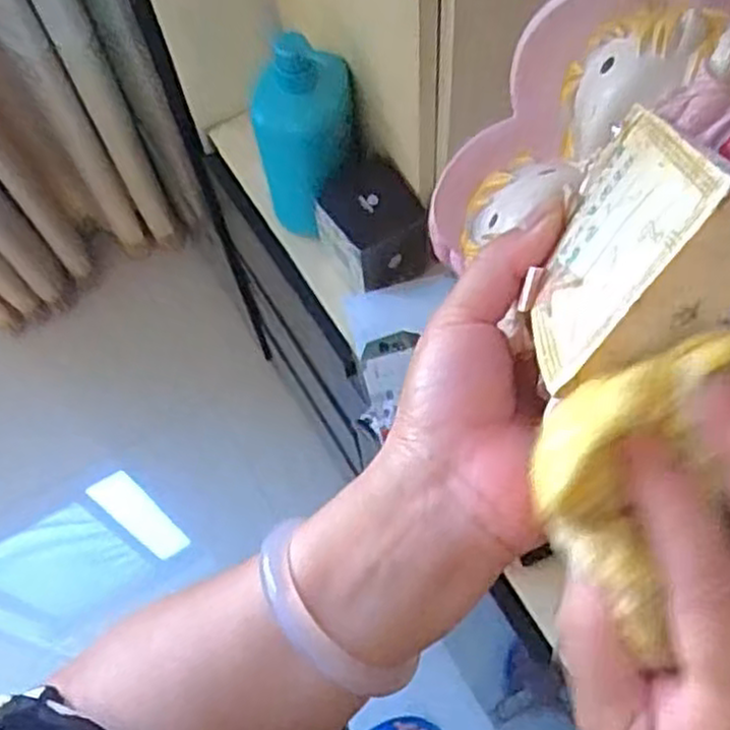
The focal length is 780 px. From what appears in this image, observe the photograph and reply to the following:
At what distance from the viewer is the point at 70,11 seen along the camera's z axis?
1.199 metres

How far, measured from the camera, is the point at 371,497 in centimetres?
26.0

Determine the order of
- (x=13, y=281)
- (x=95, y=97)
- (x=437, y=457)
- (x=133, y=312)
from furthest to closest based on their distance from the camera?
(x=133, y=312), (x=13, y=281), (x=95, y=97), (x=437, y=457)

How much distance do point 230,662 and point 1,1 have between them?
1.203 metres

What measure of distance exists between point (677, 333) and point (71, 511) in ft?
9.141

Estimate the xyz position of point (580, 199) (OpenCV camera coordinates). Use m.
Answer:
(0.074, -0.057, 0.267)

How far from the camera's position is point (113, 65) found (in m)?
1.312

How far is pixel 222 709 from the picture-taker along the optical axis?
263 millimetres

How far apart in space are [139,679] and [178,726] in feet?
0.078

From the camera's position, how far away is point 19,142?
137.9 centimetres

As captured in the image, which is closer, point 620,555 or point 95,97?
point 620,555

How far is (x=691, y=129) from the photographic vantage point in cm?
23.9

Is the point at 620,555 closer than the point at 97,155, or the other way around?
the point at 620,555

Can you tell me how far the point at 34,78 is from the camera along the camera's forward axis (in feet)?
4.195

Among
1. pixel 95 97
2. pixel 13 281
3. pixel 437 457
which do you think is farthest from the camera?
pixel 13 281

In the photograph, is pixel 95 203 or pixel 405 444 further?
pixel 95 203

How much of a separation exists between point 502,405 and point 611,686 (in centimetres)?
9.0

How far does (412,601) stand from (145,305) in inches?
66.03

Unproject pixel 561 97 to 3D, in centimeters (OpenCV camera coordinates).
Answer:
(8.1, -11.0, 31.9)

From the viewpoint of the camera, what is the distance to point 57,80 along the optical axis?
1286 mm

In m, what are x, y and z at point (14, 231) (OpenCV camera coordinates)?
(-0.662, -0.253, 1.464)

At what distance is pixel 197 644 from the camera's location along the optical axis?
273 millimetres

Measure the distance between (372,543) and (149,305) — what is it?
65.87 inches
